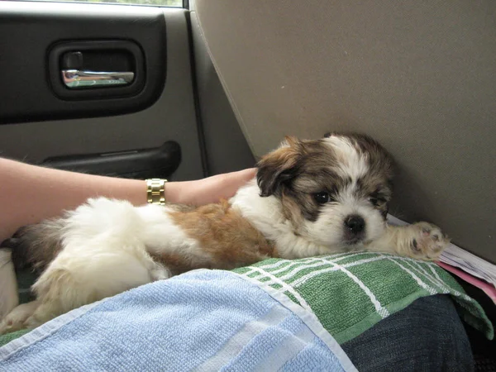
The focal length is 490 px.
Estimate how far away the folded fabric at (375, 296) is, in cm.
33.5
